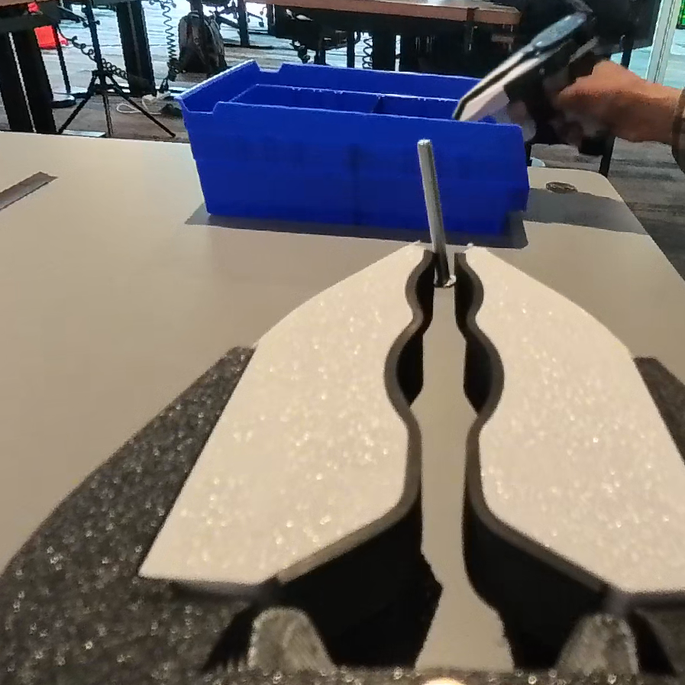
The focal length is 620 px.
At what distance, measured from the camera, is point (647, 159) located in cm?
322.6

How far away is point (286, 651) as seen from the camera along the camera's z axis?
6.1cm

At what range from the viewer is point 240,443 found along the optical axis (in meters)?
0.08

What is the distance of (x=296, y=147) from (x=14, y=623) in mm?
483

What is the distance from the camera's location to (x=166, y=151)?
0.73 m

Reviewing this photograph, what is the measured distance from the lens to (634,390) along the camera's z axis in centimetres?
8.3

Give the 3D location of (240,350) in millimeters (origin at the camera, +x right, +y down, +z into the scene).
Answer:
(-15, 1, 99)

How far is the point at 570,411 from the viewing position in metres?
0.08

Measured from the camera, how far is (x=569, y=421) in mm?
80

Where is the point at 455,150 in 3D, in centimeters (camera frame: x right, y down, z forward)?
(9.4, -15.9, 48.6)

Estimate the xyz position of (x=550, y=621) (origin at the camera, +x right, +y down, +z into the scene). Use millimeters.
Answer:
(24, 32, 70)

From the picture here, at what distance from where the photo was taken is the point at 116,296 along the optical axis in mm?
450

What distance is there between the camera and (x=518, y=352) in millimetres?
93
